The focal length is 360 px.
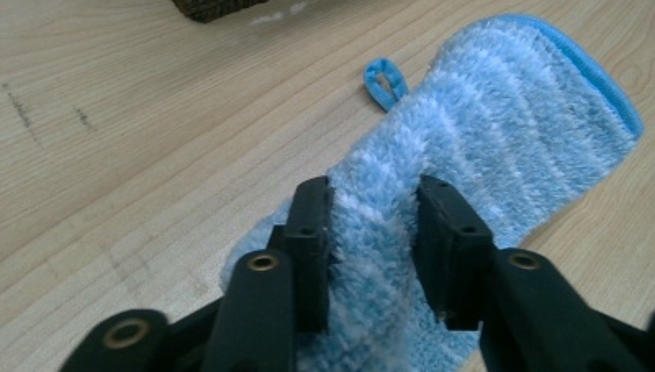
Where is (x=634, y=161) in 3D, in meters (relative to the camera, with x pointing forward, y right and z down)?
(0.197, 0.175, -0.014)

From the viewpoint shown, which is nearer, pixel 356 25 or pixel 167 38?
pixel 167 38

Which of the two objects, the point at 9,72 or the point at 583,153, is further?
the point at 9,72

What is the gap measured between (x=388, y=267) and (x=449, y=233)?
0.076 ft

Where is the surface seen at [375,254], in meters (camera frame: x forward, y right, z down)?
(0.093, 0.013, 0.018)

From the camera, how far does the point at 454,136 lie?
0.356 ft

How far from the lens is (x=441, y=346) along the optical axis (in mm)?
103

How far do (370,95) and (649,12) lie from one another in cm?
23.8

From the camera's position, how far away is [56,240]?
146 mm

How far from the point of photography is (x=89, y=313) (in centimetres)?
13.6

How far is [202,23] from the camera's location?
20.3 centimetres

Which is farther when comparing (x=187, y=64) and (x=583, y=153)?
(x=187, y=64)

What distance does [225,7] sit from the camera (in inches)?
7.94

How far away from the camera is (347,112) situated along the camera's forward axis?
189 mm

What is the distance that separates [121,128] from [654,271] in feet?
0.88

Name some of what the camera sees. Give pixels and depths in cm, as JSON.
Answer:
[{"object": "cloth", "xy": [480, 145], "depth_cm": 11.1}]

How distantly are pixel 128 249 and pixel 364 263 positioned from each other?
0.11m

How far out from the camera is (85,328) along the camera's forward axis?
0.439 feet
